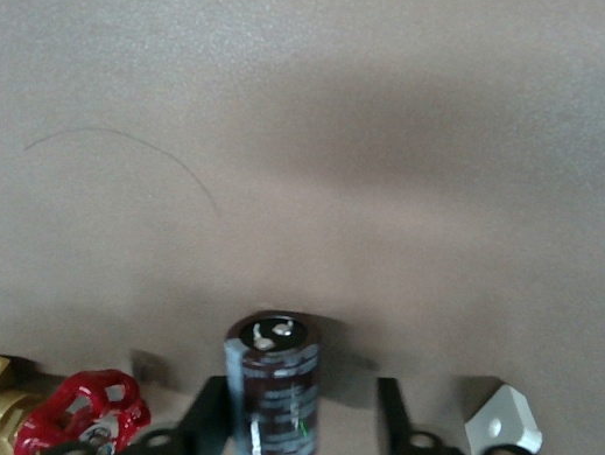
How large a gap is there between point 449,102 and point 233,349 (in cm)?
9.5

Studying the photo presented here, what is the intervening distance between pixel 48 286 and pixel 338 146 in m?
0.113

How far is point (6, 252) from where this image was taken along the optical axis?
16.1cm

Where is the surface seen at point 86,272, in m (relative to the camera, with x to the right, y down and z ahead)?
(-0.074, 0.016, 0.159)

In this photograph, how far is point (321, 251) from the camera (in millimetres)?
146

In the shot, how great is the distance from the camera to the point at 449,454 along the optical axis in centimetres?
10.9

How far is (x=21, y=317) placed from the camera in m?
0.169

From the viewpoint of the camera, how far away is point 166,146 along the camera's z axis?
0.142 meters

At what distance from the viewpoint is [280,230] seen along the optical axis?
145mm

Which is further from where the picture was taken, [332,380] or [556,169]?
[332,380]

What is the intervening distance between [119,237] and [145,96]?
0.155 feet

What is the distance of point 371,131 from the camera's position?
0.132 metres

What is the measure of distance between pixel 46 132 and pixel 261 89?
70 millimetres

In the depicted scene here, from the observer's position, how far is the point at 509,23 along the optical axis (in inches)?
4.67

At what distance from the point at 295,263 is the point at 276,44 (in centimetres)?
6.6

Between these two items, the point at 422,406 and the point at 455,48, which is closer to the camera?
the point at 455,48

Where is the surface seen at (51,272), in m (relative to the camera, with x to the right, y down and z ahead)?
(-0.087, 0.016, 0.161)

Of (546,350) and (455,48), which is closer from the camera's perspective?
(455,48)

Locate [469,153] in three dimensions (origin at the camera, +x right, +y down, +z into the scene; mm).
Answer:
(49, -22, 130)

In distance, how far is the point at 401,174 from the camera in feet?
0.442
